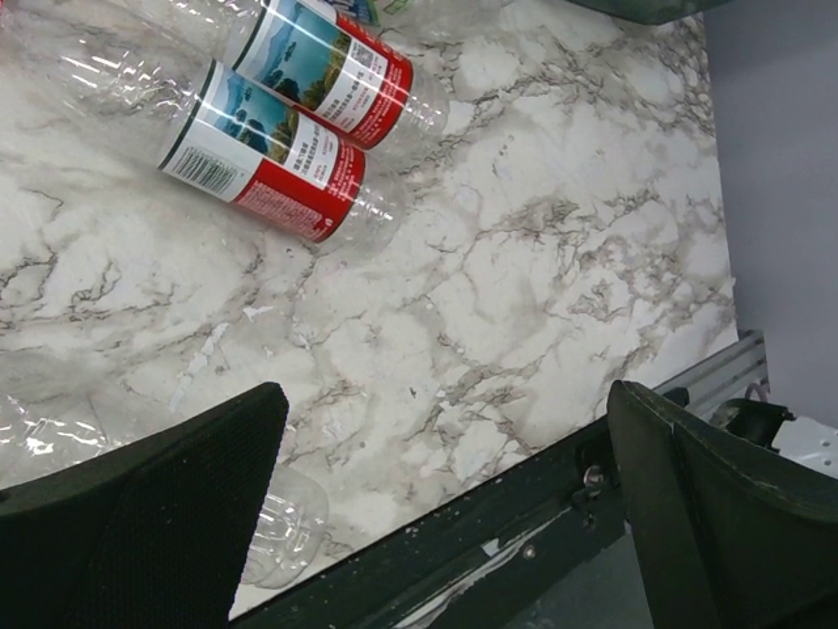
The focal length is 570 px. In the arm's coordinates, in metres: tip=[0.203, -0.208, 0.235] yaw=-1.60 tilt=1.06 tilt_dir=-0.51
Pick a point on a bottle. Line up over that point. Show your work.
Bottle: pixel (160, 104)
Where the gripper would land: (201, 357)
Offset right in the image ≈ -0.022 m
Offset up in the image ≈ 0.140 m
Image right, in the arm's axes = (cos(yaw), sin(yaw)) = (cos(-1.60), sin(-1.60)) = (-0.029, -1.000)
Image up, in the arm's axes = (-sin(yaw), cos(yaw)) = (1.000, -0.029)
Move = offset right * image right + offset up * image up = -0.022 * (-0.029, -1.000) + 0.140 * (1.000, -0.029) = (0.141, 0.018) m
New position = tip + move = (0.203, -0.208) + (0.141, 0.018) = (0.344, -0.190) m
Length of the move = sqrt(0.141^2 + 0.018^2) = 0.142 m
Lined up before the move (within 0.02 m)? 0.142 >= 0.02, so no
